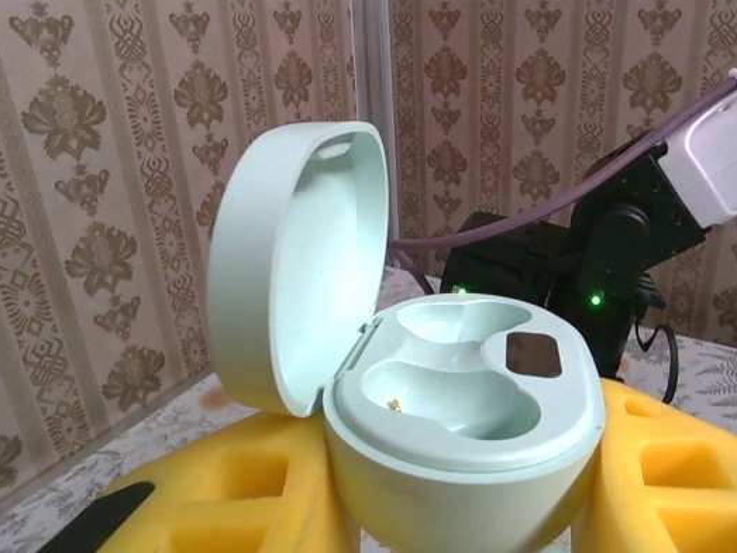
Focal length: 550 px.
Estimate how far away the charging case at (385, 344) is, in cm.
6.6
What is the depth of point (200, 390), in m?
0.585
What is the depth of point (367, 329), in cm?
9.6
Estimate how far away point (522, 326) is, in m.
0.096
